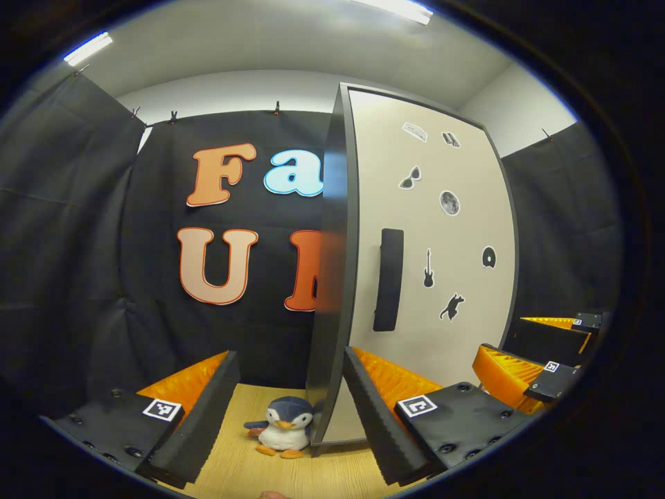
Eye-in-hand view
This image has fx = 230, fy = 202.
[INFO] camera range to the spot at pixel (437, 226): 0.331 metres.
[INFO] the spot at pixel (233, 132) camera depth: 0.800 metres.
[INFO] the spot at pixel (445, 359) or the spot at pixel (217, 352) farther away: The spot at pixel (217, 352).
